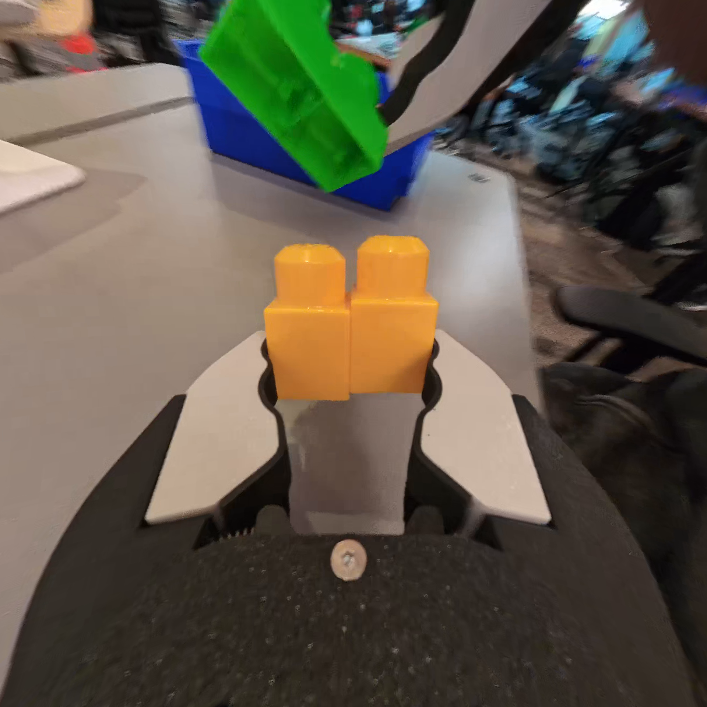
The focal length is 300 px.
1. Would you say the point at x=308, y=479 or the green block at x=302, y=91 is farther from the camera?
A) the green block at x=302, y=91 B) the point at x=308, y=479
B
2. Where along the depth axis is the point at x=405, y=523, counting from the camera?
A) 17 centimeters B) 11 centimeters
A
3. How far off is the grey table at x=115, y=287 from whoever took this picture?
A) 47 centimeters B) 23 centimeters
B
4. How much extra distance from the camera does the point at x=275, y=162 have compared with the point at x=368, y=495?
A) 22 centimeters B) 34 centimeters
A
